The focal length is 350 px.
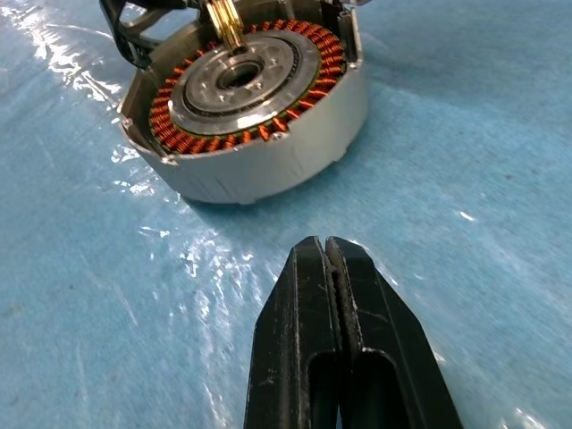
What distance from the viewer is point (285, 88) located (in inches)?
4.79

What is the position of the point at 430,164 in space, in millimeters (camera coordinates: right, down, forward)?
(50, -18, 119)

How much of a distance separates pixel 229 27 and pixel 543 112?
0.12 m

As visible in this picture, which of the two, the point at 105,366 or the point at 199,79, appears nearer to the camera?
the point at 105,366

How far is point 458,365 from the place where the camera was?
0.09 meters

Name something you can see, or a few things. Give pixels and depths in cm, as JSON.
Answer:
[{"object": "housing", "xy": [241, 116], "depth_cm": 12.1}]

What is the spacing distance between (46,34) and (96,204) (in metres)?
0.23

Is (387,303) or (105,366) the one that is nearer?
(387,303)

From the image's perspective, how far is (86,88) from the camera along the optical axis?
22.0cm

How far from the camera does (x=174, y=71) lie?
0.501 feet

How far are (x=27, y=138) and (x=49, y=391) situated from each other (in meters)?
0.16

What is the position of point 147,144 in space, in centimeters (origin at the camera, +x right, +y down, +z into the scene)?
(-5.0, -2.7, 12.9)

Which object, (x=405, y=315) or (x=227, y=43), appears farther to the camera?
(x=227, y=43)

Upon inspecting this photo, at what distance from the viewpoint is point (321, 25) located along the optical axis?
0.497ft

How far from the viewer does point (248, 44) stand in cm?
14.3

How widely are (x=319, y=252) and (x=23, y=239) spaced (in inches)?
5.65

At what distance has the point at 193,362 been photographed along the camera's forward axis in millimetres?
102

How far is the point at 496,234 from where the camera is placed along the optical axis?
0.10 m
